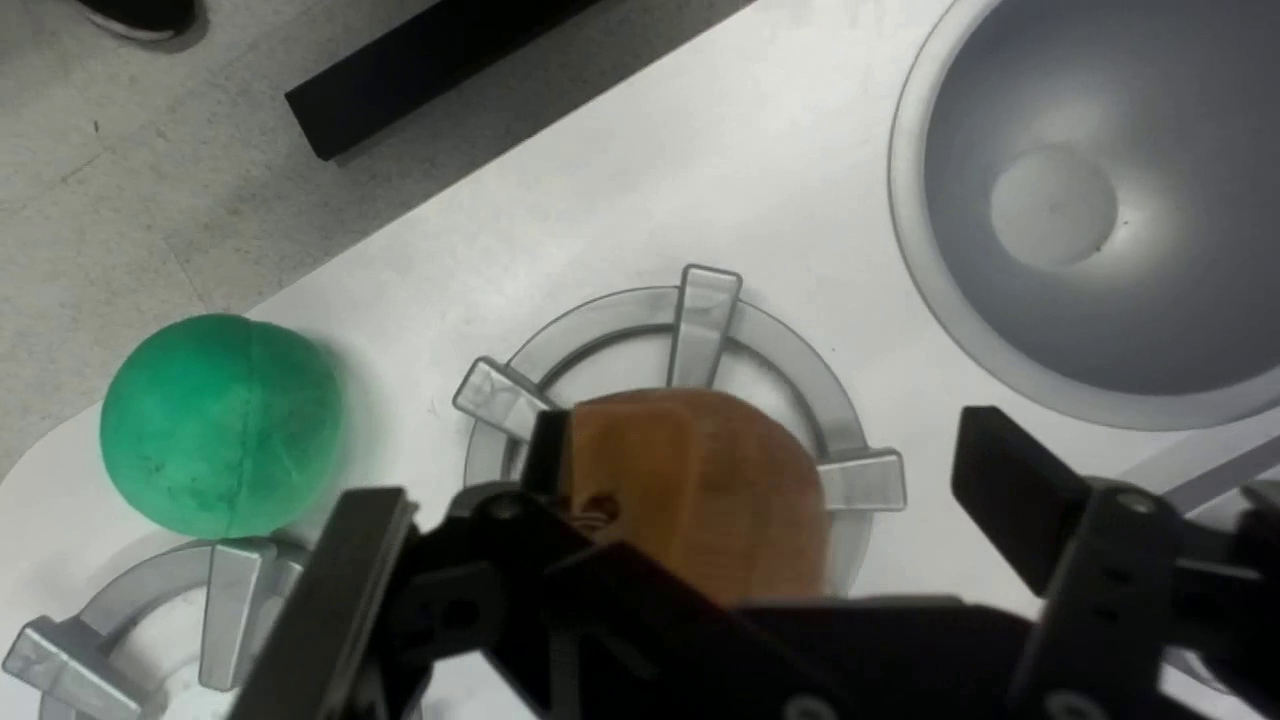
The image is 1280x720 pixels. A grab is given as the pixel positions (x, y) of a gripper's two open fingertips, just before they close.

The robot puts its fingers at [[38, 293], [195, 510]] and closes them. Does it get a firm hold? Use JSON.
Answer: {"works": false, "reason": "finger_hits_object"}

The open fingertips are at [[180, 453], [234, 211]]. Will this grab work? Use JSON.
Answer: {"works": false, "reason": "finger_hits_object"}

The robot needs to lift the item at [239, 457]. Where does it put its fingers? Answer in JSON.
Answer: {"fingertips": [[236, 566], [241, 278]]}

